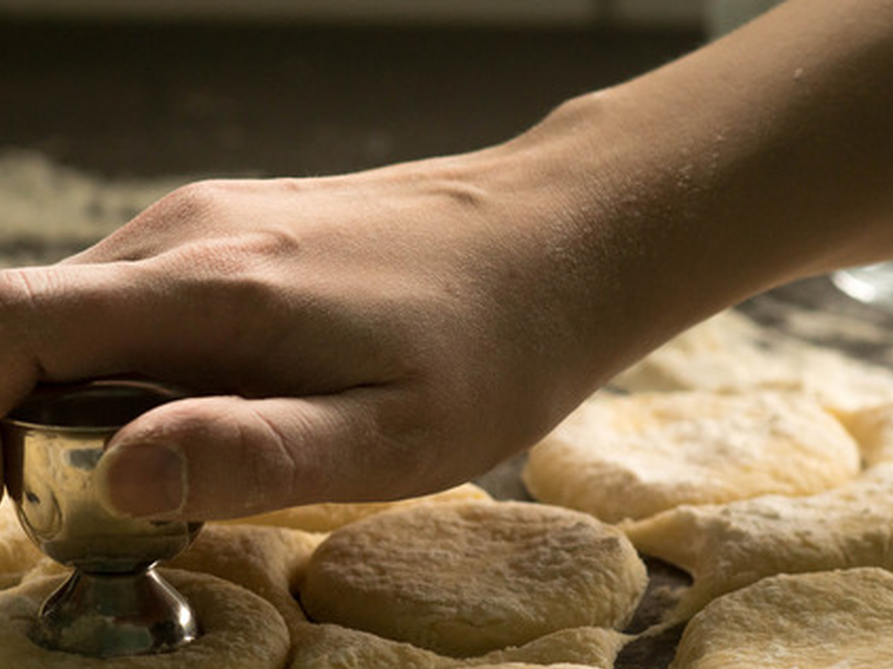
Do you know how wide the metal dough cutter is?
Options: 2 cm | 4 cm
4 cm
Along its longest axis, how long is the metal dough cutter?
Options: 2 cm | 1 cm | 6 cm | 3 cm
6 cm
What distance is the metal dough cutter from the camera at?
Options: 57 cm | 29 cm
57 cm
